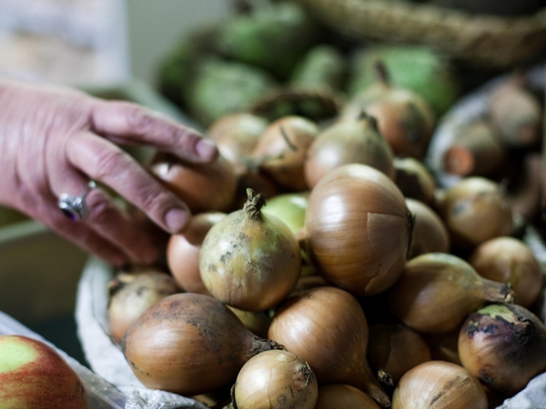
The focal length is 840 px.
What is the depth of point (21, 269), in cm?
63.7
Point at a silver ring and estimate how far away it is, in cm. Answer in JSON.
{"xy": [75, 204], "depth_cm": 48.6}
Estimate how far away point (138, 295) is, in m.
0.454
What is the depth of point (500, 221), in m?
0.488
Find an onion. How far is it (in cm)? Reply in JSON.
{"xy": [189, 345], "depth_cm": 39.9}
